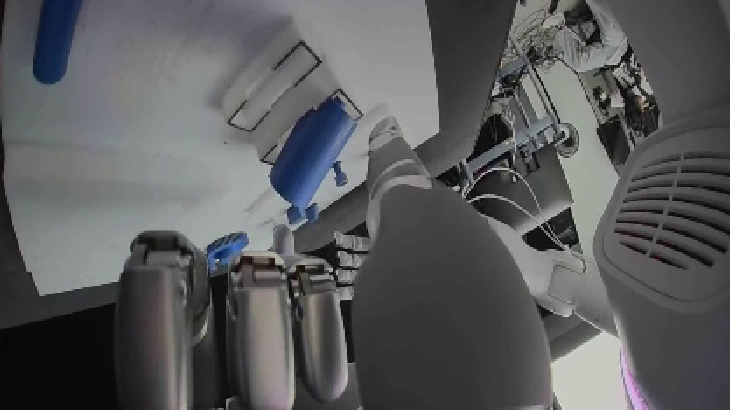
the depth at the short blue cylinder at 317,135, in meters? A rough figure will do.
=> approx. 0.13 m
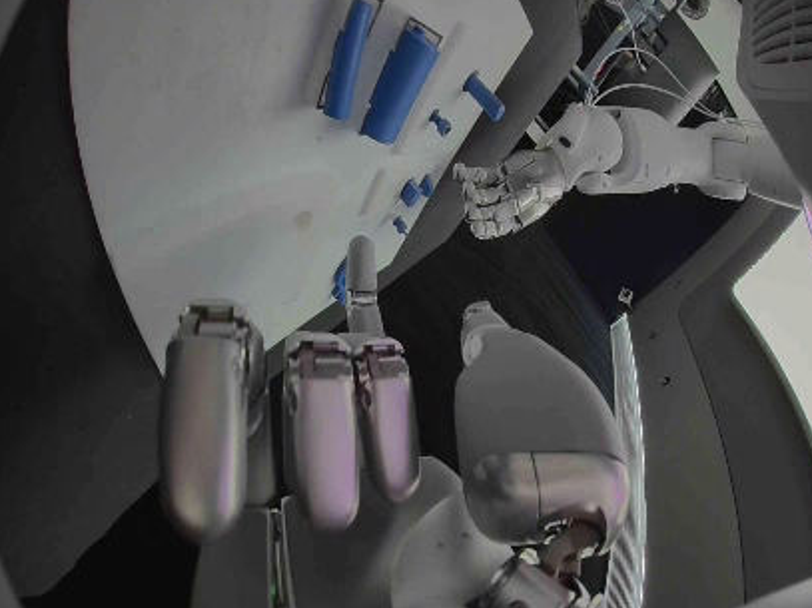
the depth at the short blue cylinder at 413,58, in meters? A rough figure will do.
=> approx. 0.13 m
